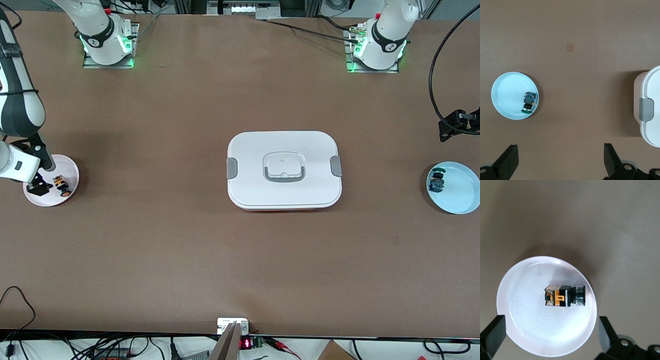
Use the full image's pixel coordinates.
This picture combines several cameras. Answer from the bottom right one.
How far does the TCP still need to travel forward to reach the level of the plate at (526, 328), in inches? about 5.5 in
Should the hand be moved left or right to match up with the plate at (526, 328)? left
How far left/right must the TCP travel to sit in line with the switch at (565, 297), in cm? 1.4 cm right
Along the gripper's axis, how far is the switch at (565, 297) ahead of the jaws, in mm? about 94 mm
